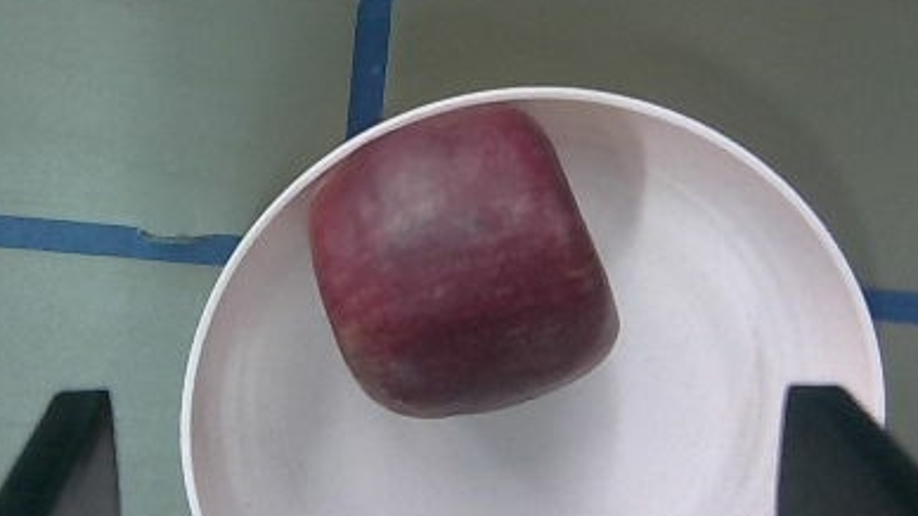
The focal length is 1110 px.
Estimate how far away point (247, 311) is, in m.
0.312
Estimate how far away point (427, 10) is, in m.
0.318
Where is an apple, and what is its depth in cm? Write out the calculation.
Position in the image: (457, 271)
Opposite edges: (399, 128), (509, 402)
Span in pixels = √((509 − 399)² + (402 − 128)²) = 295 px
Real span ≈ 7.1 cm
Distance = focal length × real span / span in pixels = 1110 × 7.1 / 295 = 26.7 cm
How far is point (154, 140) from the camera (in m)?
0.325
